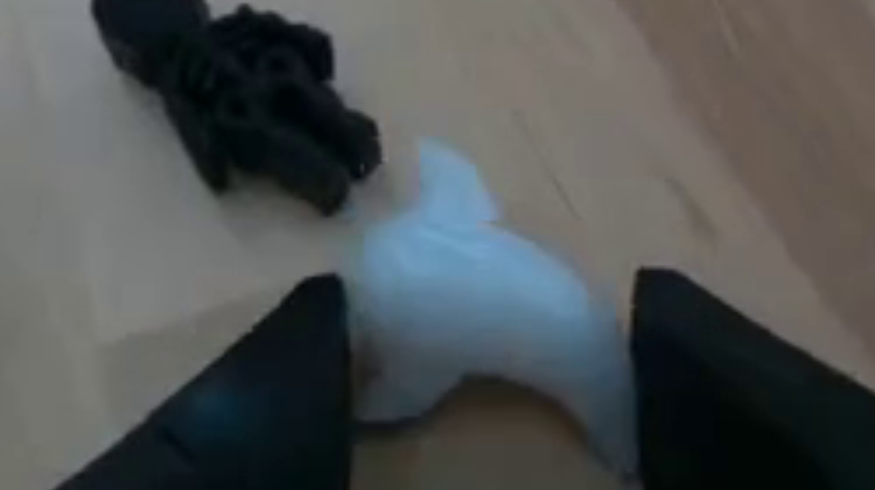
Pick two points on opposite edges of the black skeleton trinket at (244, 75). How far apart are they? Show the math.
Physical size ≈ 1.7 cm
Edges: (177, 127), (311, 26)
Apparent size = √((311 - 177)² + (127 - 26)²) = 168 px
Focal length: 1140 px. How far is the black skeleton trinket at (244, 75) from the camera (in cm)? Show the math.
Distance from the camera = focal length · physical size / apparent size = 1140 · 1.7 / 168 = 11.5 cm
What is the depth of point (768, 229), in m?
0.116
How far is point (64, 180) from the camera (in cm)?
12.3
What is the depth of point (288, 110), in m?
0.118
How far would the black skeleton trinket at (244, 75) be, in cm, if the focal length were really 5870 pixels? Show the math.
Distance from the camera = focal length · physical size / apparent size = 5870 · 1.7 / 168 = 59.4 cm
